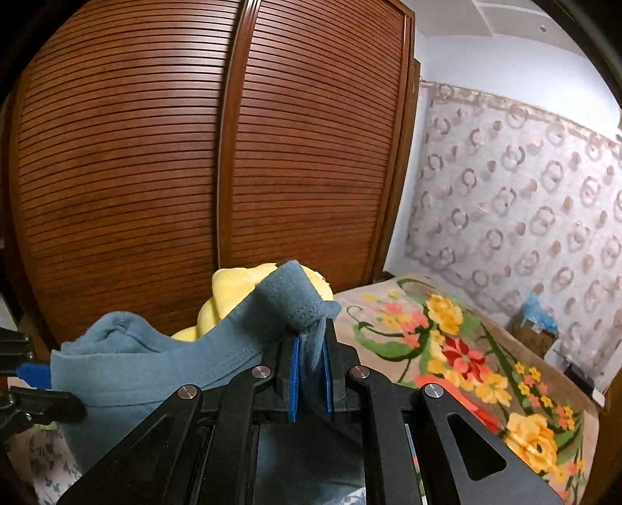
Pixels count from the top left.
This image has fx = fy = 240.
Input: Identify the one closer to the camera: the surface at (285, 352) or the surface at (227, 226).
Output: the surface at (285, 352)
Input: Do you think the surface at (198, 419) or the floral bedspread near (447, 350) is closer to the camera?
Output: the surface at (198, 419)
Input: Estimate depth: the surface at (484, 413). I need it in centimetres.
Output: 49.8 cm
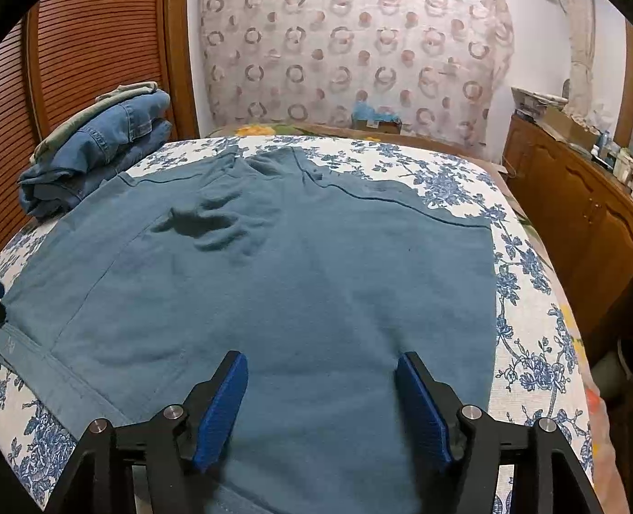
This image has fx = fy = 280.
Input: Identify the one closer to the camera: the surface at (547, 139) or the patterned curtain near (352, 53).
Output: the surface at (547, 139)
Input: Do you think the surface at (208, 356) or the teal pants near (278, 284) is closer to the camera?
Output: the surface at (208, 356)
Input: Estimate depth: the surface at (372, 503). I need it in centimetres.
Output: 7.0 cm
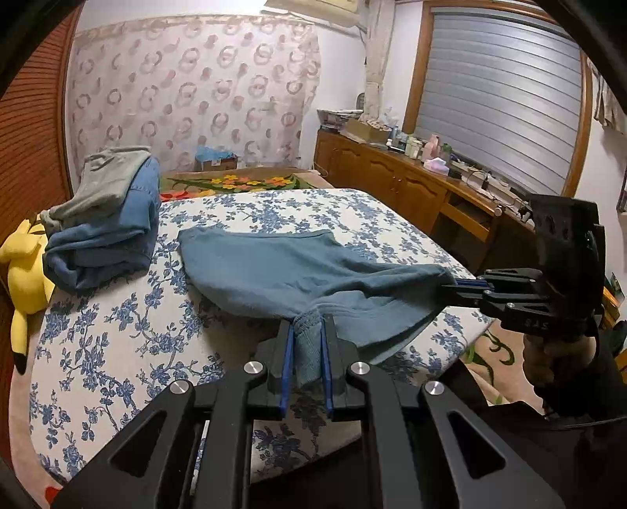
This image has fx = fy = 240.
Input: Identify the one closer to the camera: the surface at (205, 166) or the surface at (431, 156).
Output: the surface at (431, 156)
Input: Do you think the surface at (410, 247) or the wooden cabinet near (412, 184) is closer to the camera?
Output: the surface at (410, 247)
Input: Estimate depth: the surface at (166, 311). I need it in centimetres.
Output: 22.9 cm
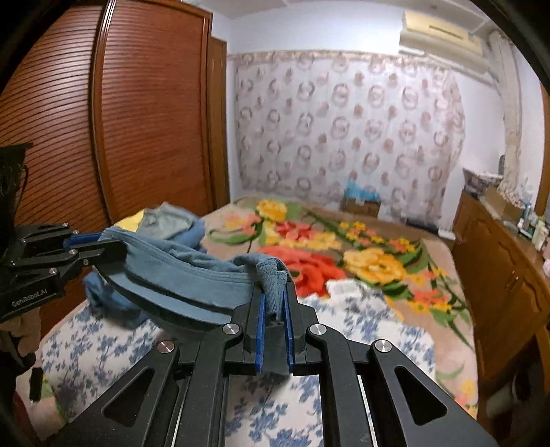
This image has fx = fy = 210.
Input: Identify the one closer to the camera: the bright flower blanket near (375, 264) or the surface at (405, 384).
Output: the surface at (405, 384)
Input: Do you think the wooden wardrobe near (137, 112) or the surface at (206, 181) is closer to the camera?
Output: the wooden wardrobe near (137, 112)
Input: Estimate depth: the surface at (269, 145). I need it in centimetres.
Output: 211.9 cm
